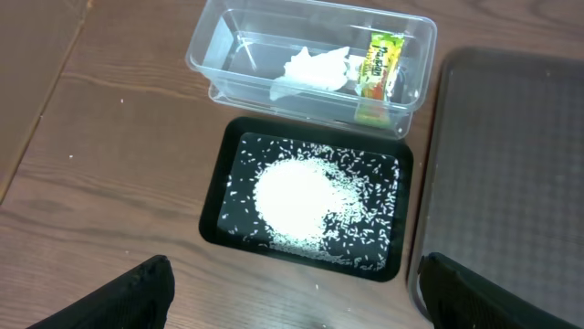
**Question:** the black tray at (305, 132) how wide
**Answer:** 7.7 in

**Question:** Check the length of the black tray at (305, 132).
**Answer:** 11.0 in

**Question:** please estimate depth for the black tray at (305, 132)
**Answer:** 17.6 in

